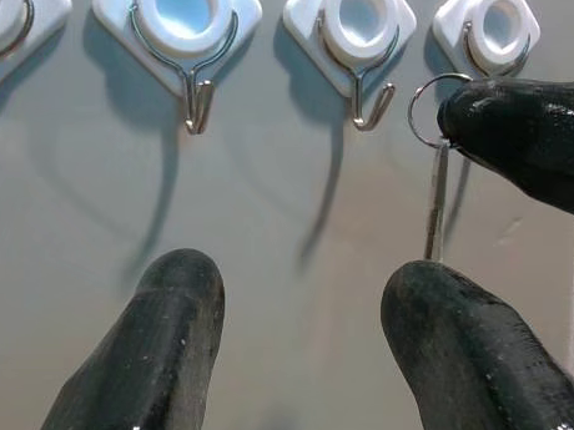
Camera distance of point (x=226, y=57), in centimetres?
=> It's roughly 16.5 cm from the lens.
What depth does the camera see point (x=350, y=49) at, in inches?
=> Roughly 7.0 in.
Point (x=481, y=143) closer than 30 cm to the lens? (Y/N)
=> Y.
